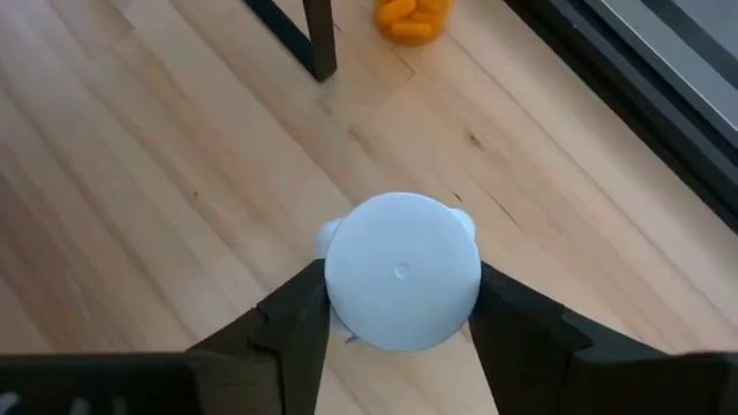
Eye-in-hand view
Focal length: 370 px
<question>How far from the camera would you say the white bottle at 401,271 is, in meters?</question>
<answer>I'd say 0.097 m.</answer>
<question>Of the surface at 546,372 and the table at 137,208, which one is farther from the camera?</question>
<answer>It's the table at 137,208.</answer>
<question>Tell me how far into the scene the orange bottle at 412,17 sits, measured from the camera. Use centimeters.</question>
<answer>17.6 cm or so.</answer>
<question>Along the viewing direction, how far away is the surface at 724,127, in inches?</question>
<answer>The camera is 6.8 in from the surface at 724,127.</answer>
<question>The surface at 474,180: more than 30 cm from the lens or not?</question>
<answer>no</answer>
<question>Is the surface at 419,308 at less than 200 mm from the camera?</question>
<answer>yes</answer>
